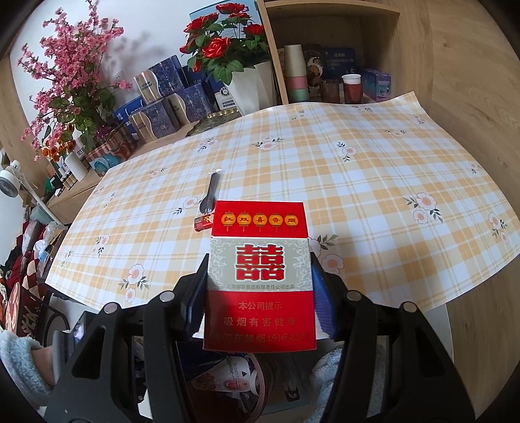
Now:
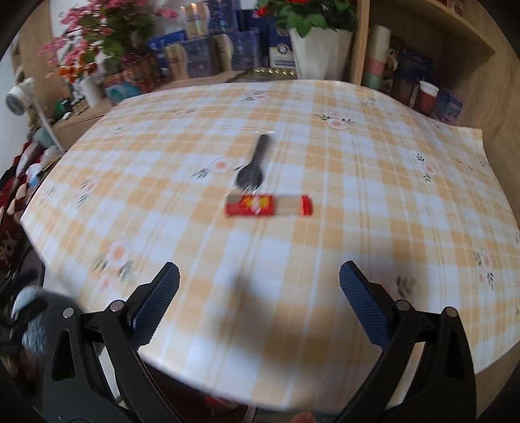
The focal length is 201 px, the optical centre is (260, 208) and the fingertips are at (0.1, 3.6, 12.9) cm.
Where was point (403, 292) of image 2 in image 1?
[325, 246]
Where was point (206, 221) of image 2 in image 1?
[186, 238]
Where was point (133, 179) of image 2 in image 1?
[135, 227]
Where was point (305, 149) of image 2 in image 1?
[244, 174]
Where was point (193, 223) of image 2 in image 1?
[179, 241]
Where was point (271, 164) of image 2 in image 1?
[220, 192]
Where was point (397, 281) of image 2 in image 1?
[318, 240]
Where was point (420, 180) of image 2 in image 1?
[339, 163]
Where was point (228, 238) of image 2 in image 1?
[200, 244]
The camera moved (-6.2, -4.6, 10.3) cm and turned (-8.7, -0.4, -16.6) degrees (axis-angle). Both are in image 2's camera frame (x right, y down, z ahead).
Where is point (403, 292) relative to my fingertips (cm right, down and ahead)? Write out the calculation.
Same point in image 1: (325, 246)
Lens distortion: too large to triangulate
Estimated depth: about 14.0 cm
Right of the camera: about 13.4 cm
Down from the camera: about 7.8 cm
Offset = (right, down, depth) - fingertips = (13.4, 7.8, 14.0) - (0.1, 3.6, 12.9) = (13.3, 4.2, 1.1) cm
Would closing now pinch that exact spot? no
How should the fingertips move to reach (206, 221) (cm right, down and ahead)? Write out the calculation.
Same point in image 1: (186, 238)
Lens distortion: small
Corrected for the turn = (186, 238) rotated by (8.7, 0.4, 16.6) degrees = (187, 186)
Disparity in y = 186 - 221 = -35 px
Pixels from centre = 186 - 208 = -22 px
Depth = (focal length * move down - pixels from centre * move ahead) / disparity = (201 * (-4.6) - (-22) * 10.3) / (-35) = (-924.6 - (-226.6)) / (-35) = -698 / (-35) = 19.9 cm
Right of the camera: about -5.5 cm
Down from the camera: about 1.3 cm
Offset = (right, down, depth) - fingertips = (-5.5, 1.3, 19.9) - (0.1, 3.6, 12.9) = (-5.6, -2.3, 7.0) cm
Would closing now pinch that exact spot? no
